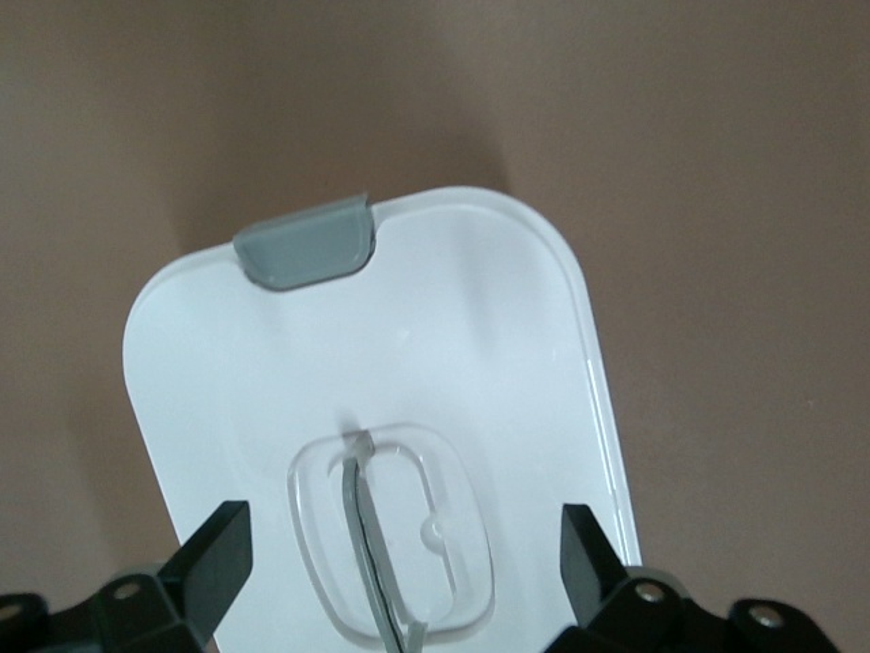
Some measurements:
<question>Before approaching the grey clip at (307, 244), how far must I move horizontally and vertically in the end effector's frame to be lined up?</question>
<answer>48 millimetres to the left; 95 millimetres up</answer>
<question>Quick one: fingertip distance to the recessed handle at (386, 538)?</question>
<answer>120 millimetres</answer>
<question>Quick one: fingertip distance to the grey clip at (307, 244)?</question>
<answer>132 millimetres</answer>
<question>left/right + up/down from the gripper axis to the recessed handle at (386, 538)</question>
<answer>17 millimetres to the left; 55 millimetres down</answer>
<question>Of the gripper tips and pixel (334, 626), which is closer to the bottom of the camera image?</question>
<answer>pixel (334, 626)</answer>
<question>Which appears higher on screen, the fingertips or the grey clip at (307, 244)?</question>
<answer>the grey clip at (307, 244)</answer>
